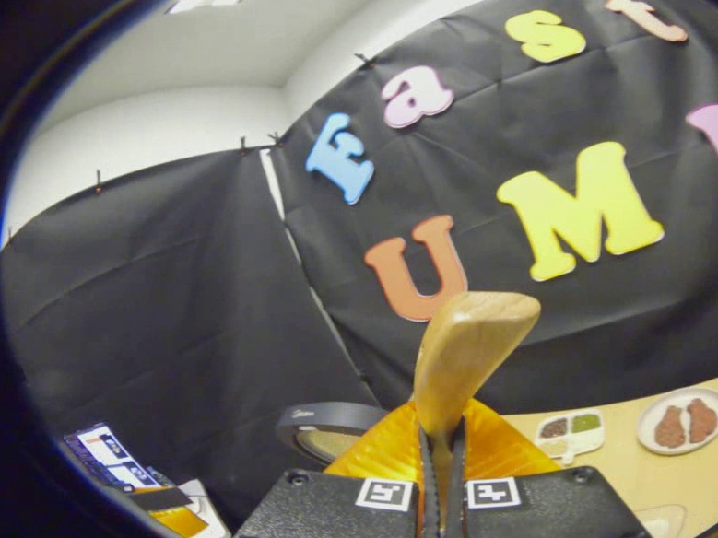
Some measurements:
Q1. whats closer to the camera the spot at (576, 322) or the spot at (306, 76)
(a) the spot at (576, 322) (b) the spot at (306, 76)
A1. (a) the spot at (576, 322)

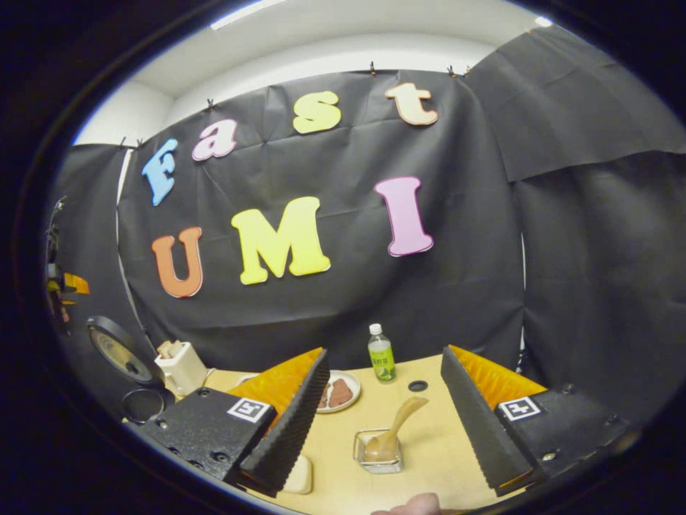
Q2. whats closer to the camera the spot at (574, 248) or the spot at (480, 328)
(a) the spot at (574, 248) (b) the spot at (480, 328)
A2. (a) the spot at (574, 248)

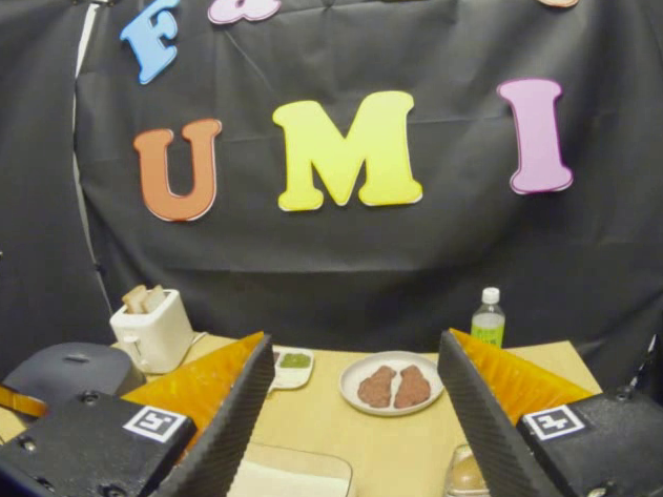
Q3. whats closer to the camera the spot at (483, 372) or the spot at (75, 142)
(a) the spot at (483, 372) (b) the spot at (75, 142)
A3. (a) the spot at (483, 372)

